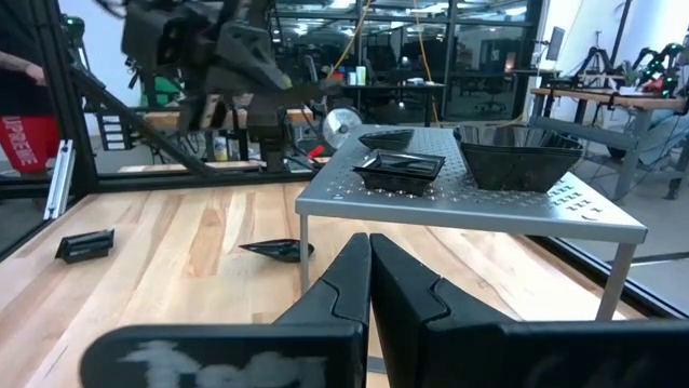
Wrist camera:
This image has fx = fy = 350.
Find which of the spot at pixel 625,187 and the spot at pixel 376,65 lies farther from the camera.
The spot at pixel 376,65
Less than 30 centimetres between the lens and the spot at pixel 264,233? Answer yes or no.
No
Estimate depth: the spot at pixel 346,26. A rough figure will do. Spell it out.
Three hundred seven centimetres
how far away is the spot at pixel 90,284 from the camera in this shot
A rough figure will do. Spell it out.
Forty centimetres
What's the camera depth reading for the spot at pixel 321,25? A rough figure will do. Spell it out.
Three hundred five centimetres
